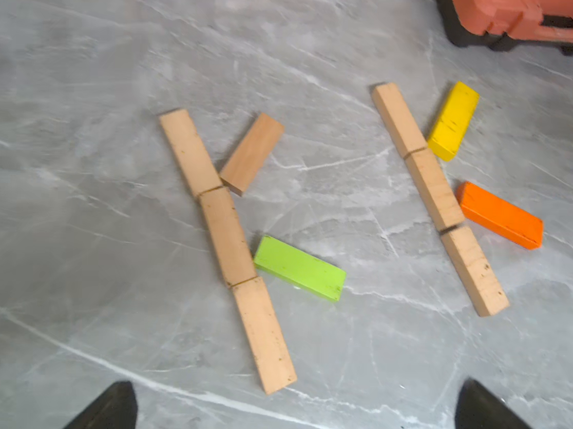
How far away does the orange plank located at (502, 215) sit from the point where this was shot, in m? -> 0.338 m or so.
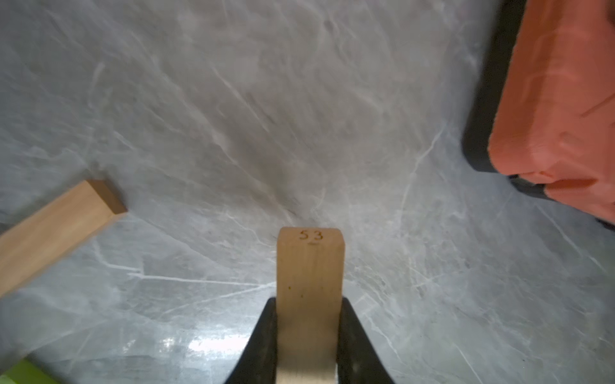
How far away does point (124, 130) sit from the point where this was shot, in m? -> 0.138 m or so.
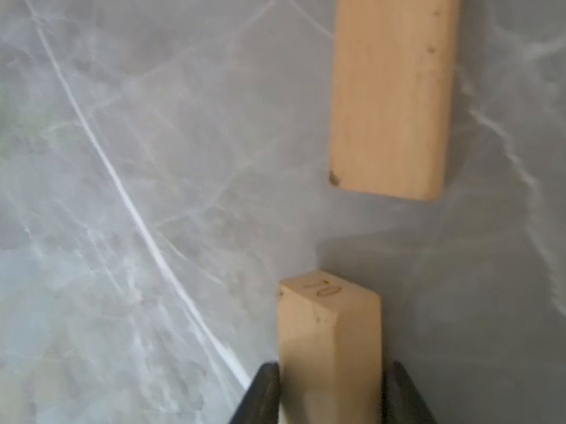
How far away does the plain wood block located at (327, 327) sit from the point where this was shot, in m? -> 0.083 m or so.
